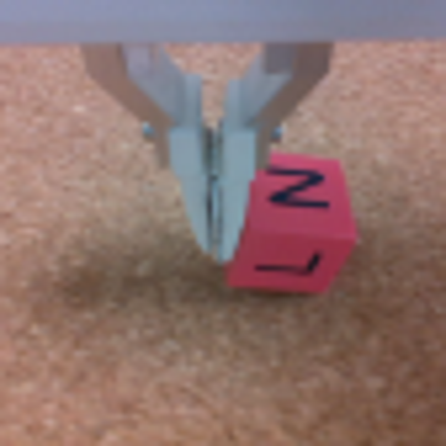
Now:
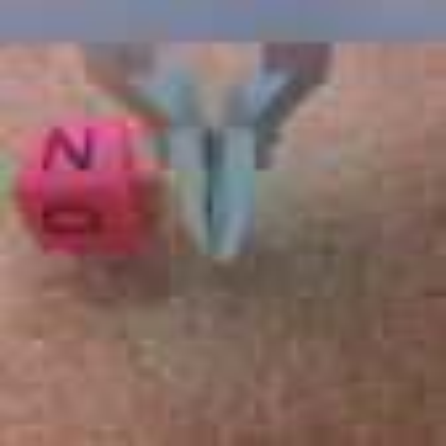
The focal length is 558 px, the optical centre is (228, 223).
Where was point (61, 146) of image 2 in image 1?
out of view
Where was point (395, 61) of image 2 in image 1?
out of view
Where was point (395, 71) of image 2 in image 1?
out of view
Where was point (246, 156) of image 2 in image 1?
moved
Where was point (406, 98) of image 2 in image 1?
out of view
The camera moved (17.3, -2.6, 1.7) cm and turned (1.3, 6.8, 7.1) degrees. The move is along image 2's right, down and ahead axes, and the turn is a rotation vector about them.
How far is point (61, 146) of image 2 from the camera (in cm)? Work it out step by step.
Match in image 1: out of view, so can't triangulate
Depth by eye ≈ 19.3 cm
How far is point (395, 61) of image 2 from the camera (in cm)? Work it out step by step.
Match in image 1: out of view, so can't triangulate
Depth by eye ≈ 26.7 cm
